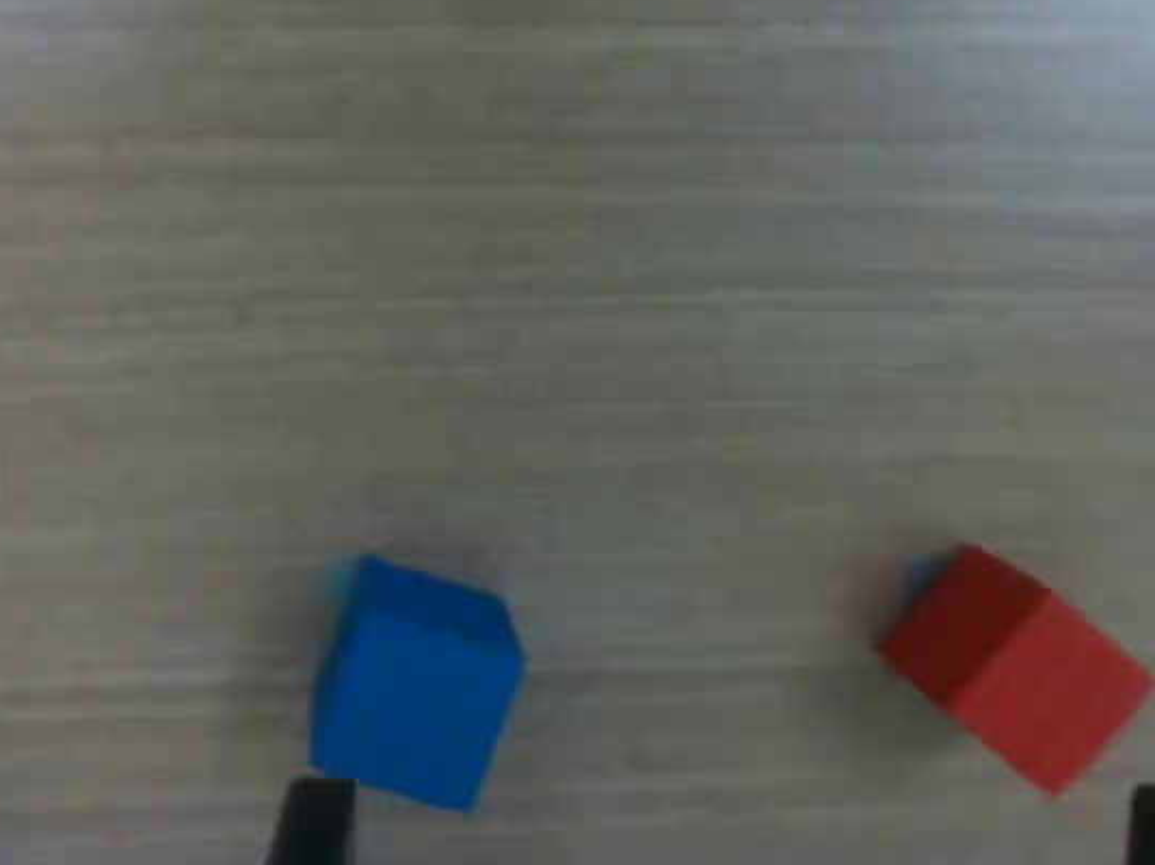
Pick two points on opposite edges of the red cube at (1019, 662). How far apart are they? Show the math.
Actual span ~ 2.3 cm
Edges: (967, 726), (1067, 606)
Span in pixels = sqrt((1067 - 967)**2 + (726 - 606)**2) = 156 px
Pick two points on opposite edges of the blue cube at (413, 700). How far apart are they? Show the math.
Actual span ~ 3.4 cm
Edges: (385, 788), (451, 582)
Span in pixels = sqrt((451 - 385)**2 + (788 - 582)**2) = 216 px
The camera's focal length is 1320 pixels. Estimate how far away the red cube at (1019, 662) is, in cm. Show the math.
Depth = focal length * actual span / span in pixels = 1320 * 2.3 / 156 = 19.5 cm
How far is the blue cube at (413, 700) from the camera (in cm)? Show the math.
Depth = focal length * actual span / span in pixels = 1320 * 3.4 / 216 = 20.8 cm
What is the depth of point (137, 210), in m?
0.205
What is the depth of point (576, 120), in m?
0.208
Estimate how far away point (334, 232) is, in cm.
20.8
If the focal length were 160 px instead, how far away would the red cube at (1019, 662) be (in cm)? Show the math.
Depth = focal length * actual span / span in pixels = 160 * 2.3 / 156 = 2.4 cm
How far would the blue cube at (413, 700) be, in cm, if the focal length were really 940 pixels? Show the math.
Depth = focal length * actual span / span in pixels = 940 * 3.4 / 216 = 14.8 cm
